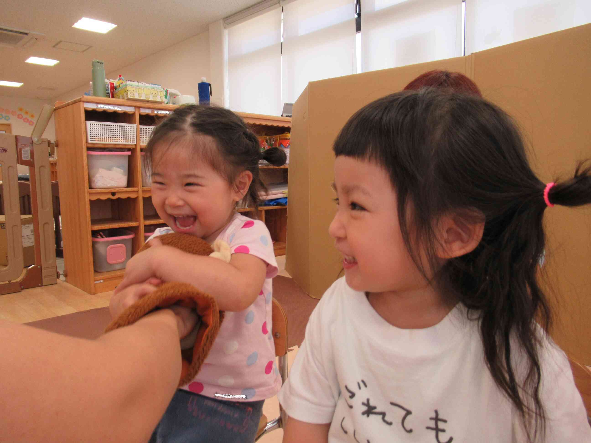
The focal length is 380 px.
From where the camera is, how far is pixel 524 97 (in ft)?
4.62

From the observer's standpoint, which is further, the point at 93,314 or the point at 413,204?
the point at 93,314

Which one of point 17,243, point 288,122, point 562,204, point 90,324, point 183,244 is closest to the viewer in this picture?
point 562,204

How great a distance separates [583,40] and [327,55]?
2.94 metres

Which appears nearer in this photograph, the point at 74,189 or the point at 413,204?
the point at 413,204

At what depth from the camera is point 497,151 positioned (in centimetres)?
44

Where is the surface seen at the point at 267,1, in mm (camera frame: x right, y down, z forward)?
(-311, -2411, 4191)

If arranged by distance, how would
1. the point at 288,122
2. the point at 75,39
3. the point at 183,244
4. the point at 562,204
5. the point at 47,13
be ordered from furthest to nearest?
the point at 75,39 > the point at 47,13 > the point at 288,122 > the point at 183,244 > the point at 562,204

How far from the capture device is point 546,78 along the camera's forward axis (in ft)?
4.45

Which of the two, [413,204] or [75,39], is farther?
[75,39]

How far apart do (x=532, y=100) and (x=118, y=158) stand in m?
2.17

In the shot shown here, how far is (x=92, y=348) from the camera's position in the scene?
0.24m

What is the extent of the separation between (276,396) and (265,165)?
1.93m

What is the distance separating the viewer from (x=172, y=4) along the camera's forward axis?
161 inches

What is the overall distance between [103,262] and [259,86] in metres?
2.96

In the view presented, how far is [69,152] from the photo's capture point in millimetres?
2355

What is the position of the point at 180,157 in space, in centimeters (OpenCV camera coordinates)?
(-22, -12, 72)

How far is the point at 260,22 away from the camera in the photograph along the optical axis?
444 cm

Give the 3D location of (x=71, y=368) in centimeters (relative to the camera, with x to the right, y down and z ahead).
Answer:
(-13, 8, 21)

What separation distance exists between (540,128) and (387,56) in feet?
7.86

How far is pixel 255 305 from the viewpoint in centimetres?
74

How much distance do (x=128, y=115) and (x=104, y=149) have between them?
30cm

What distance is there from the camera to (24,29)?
4652mm
